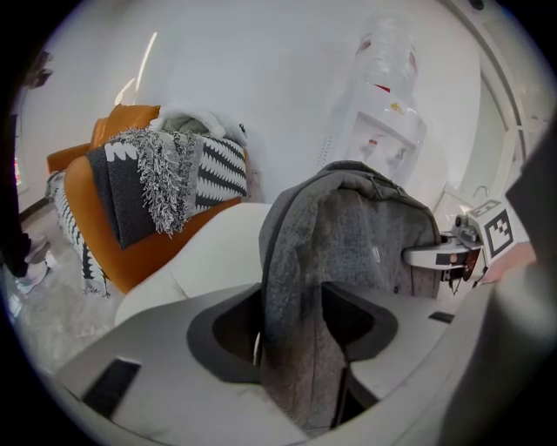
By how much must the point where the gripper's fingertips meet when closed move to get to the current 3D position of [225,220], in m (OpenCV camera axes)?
(-0.105, -0.051, 0.096)

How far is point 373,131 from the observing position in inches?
11.23

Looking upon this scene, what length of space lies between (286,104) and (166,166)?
60.4 centimetres

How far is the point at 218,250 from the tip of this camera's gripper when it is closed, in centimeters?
12.6

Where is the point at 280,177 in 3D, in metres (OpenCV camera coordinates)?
(-0.020, -0.222, 0.669)

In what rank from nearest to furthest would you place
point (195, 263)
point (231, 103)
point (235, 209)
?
1. point (195, 263)
2. point (235, 209)
3. point (231, 103)

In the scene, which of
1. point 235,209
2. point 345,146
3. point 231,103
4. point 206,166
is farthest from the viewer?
point 231,103

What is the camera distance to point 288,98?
0.487 metres

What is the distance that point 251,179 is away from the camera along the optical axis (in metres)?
0.674

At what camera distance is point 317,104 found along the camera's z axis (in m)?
0.487

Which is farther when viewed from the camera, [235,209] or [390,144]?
[390,144]

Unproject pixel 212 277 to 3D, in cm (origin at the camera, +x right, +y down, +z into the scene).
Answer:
(-10.0, 8.1, 16.1)

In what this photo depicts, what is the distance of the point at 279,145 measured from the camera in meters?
0.597

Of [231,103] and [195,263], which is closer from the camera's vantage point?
[195,263]

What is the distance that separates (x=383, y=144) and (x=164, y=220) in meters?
0.551

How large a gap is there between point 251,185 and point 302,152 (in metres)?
0.313

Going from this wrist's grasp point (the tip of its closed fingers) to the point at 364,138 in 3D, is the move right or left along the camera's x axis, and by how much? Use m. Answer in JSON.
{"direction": "right", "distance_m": 0.215}

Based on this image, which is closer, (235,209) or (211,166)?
(235,209)

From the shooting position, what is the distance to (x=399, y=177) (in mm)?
342

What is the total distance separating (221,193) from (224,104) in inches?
21.51

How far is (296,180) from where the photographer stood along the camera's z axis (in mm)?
671

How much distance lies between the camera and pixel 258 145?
0.603 m

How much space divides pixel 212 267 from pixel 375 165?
0.486 meters

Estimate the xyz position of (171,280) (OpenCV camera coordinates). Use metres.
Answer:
(-0.167, 0.089, 0.147)

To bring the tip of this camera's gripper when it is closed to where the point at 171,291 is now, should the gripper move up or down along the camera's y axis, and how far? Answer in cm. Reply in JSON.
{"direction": "down", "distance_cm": 5.0}

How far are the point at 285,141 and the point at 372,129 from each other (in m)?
0.408

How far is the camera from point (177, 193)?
183 mm
